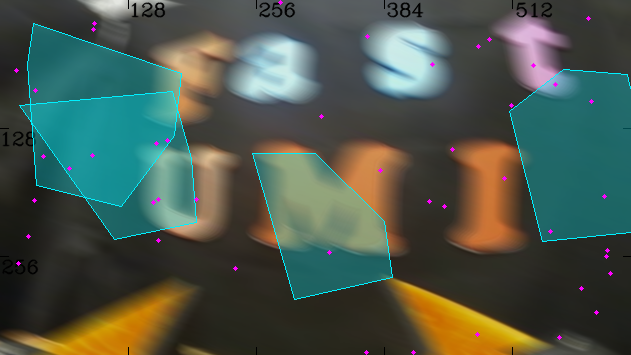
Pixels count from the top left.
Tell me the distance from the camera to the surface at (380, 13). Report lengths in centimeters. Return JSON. {"estimate_cm": 100.5}
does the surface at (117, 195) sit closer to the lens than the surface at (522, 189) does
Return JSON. {"estimate": false}
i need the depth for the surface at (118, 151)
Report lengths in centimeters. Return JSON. {"estimate_cm": 120.2}
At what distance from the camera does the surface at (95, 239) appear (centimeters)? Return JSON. {"estimate_cm": 115.6}
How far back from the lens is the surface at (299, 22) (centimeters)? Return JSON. {"estimate_cm": 107.5}
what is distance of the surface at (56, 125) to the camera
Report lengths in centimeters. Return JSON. {"estimate_cm": 106.4}
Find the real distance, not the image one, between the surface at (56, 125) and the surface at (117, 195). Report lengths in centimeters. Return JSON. {"estimate_cm": 37.6}
